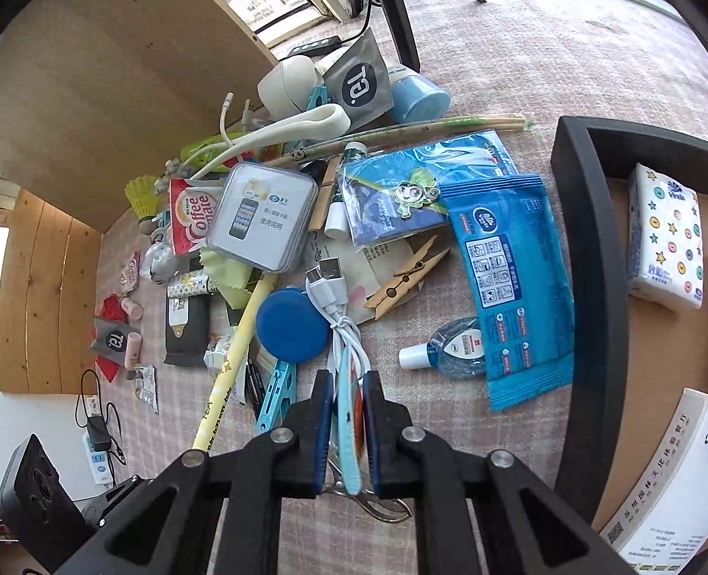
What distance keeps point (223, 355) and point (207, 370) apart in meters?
0.052

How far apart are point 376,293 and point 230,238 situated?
107mm

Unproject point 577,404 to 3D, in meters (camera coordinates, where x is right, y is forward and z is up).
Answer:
(0.119, 0.112, -0.060)

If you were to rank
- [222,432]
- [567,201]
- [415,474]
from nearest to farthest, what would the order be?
[415,474] < [567,201] < [222,432]

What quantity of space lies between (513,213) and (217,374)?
0.797 ft

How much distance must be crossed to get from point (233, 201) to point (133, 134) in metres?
0.262

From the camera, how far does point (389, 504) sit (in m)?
0.155

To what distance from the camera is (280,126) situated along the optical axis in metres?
0.166

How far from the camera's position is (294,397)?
19.7 cm

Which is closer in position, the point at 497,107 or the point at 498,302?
the point at 498,302

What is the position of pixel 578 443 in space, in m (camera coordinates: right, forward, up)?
(0.115, 0.099, -0.077)

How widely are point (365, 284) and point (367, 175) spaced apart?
66mm

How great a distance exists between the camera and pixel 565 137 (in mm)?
105

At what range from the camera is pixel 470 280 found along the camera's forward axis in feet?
0.459

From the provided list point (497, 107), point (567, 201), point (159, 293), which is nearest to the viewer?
point (567, 201)

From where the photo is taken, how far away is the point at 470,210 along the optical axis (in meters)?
0.145

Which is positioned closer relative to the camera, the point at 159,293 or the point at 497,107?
the point at 497,107

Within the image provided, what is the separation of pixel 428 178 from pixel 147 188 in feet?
1.198

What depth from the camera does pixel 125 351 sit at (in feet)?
1.043

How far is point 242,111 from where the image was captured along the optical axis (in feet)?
0.891

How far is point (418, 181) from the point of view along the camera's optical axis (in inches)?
6.22

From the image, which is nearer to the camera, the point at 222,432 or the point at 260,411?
the point at 260,411

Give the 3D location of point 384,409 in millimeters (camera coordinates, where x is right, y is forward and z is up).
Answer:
(10, 92, -41)
